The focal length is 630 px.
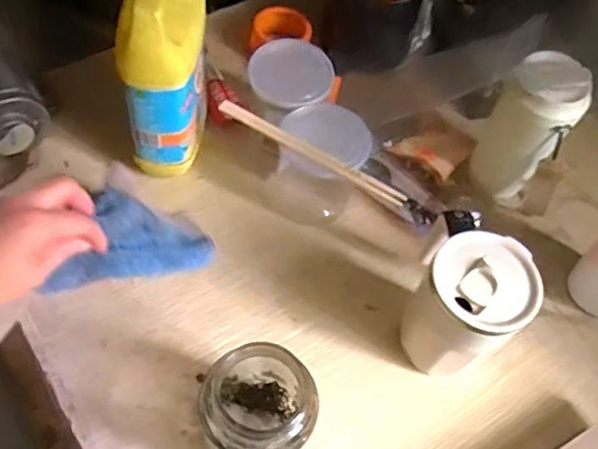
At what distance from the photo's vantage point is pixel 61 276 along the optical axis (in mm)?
499

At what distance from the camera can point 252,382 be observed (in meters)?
0.543

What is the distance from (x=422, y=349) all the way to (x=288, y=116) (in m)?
0.256

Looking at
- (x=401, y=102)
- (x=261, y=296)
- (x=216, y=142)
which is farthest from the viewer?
(x=401, y=102)

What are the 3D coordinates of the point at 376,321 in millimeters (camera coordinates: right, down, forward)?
(76, 95, 616)

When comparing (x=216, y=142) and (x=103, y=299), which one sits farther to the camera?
(x=216, y=142)

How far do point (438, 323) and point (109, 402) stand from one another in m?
0.294

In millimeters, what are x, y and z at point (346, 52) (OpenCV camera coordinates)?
(56, -204, 745)

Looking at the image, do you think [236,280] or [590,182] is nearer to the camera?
[236,280]

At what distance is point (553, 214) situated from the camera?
0.704 metres

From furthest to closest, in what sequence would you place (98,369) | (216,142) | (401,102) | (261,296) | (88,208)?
(401,102) > (216,142) > (261,296) > (98,369) > (88,208)

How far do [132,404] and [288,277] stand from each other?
0.192 metres

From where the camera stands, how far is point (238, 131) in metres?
0.718

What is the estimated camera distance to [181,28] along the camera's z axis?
0.534 meters

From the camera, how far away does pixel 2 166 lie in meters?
0.672

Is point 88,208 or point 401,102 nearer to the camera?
point 88,208

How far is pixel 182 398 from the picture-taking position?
0.559 m

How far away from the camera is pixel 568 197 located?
725mm

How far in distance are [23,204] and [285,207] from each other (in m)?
0.295

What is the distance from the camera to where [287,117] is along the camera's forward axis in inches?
24.40

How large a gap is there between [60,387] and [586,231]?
0.561 metres

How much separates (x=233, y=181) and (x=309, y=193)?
0.086 m

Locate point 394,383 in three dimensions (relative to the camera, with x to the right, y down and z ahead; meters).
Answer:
(0.088, 0.148, 0.583)
